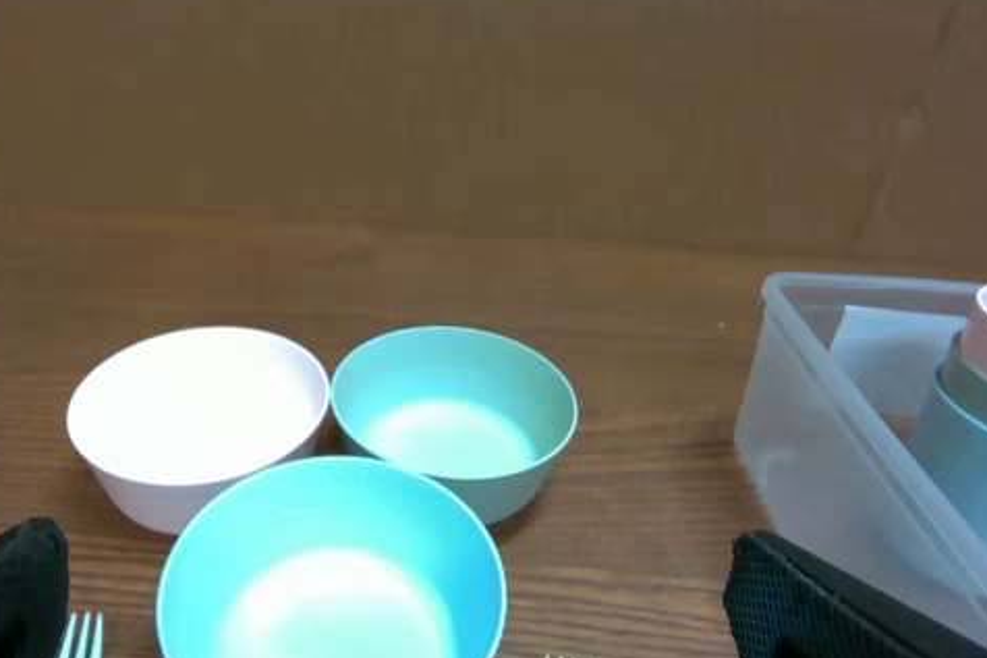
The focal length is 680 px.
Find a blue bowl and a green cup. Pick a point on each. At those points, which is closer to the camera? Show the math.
Blue bowl: pixel (330, 590), depth ≈ 27.7 cm
Green cup: pixel (455, 403), depth ≈ 38.6 cm
Compare the depths: 27.7 < 38.6
Closer to the camera: blue bowl
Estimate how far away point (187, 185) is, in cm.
61.7
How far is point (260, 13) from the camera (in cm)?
53.7
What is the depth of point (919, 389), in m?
0.357
